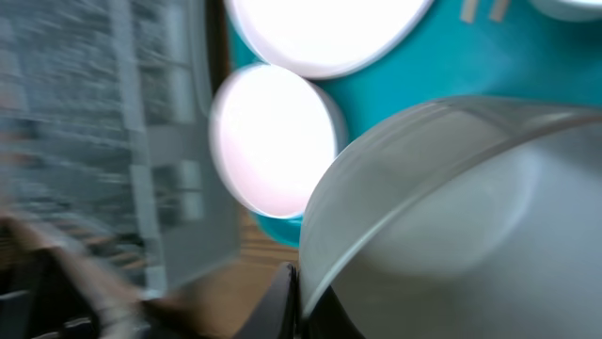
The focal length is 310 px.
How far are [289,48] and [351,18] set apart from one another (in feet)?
0.190

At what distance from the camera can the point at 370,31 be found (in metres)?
0.222

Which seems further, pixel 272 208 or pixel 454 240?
pixel 272 208

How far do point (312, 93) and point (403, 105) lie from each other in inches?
2.67

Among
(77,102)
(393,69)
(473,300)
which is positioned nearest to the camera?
(473,300)

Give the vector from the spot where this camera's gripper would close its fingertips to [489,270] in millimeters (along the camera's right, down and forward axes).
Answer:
(86, 11, 41)

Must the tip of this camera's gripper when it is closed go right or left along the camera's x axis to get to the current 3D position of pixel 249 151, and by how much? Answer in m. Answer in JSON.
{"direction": "left", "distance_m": 0.045}

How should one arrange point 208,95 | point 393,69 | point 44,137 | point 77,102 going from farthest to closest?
point 44,137
point 77,102
point 208,95
point 393,69

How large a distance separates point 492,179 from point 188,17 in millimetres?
264

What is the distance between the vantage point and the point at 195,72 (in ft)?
0.914

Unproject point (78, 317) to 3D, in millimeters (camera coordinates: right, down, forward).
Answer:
(-178, 121, 244)

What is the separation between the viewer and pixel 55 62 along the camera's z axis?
1.614 feet

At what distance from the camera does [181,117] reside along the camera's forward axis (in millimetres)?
277

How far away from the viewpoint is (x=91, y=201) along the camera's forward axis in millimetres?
486

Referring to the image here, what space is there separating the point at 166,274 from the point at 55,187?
1.429 feet

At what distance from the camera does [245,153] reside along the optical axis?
0.285m

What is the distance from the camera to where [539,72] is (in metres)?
0.174

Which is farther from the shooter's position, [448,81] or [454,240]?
[448,81]

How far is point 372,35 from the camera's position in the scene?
221 millimetres

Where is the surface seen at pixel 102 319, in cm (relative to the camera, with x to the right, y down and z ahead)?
(-16.6, 12.8, 25.6)

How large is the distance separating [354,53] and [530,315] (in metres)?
0.188

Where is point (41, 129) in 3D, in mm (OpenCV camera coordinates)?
(-478, -72, 563)

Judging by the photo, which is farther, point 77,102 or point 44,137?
point 44,137

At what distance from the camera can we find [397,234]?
0.470ft

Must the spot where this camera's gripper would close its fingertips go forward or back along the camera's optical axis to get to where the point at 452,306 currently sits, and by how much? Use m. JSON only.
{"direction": "forward", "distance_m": 0.043}

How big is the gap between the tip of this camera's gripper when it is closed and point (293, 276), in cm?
1.0

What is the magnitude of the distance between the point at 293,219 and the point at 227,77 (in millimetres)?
159
